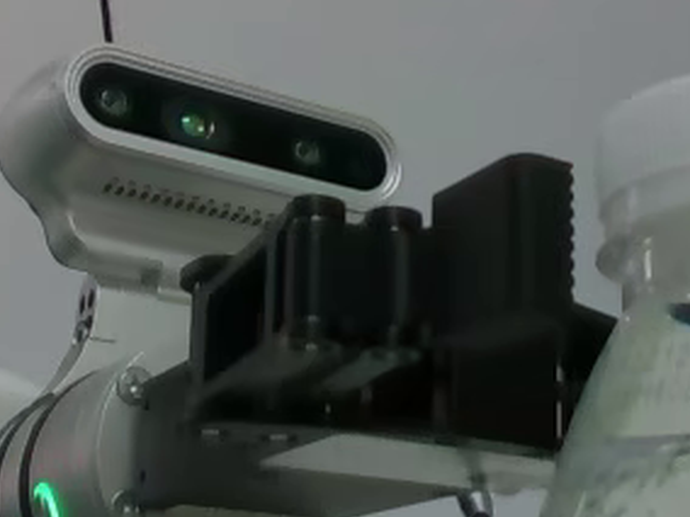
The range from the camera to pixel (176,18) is 74.2 cm.
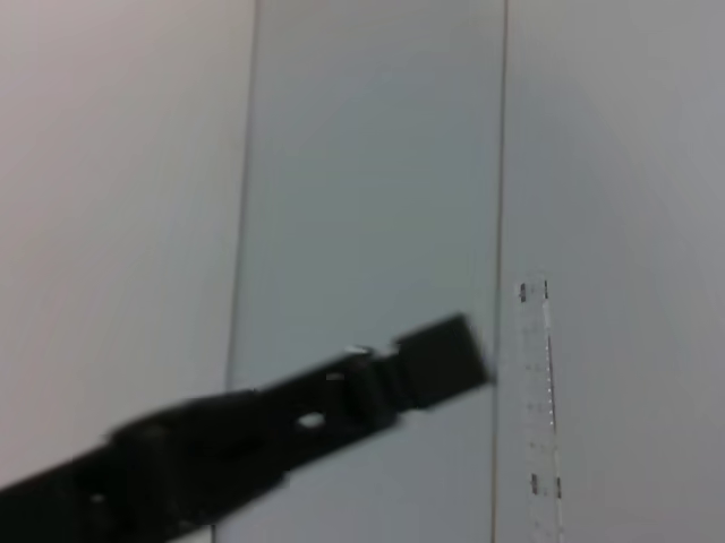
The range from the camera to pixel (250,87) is 76.7 cm.
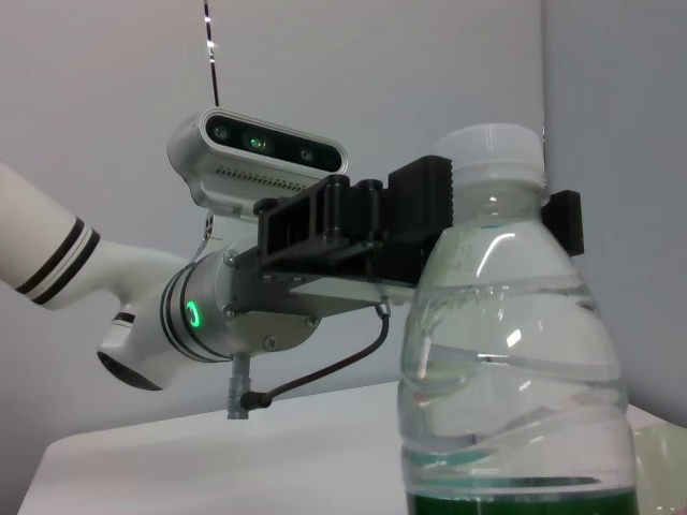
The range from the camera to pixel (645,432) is 48.9 cm.
